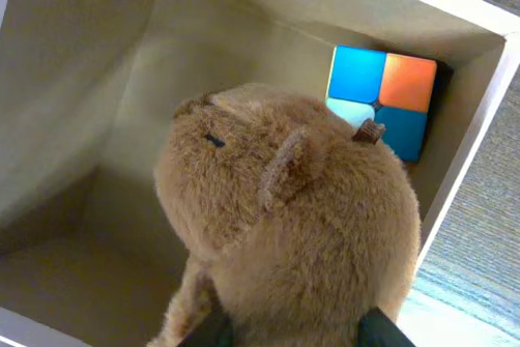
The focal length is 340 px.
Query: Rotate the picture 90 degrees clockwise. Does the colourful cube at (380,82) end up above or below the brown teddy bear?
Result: below
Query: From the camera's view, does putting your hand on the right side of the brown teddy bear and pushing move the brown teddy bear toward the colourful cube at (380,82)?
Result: no
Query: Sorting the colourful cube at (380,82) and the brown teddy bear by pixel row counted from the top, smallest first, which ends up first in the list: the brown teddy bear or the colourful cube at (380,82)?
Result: the colourful cube
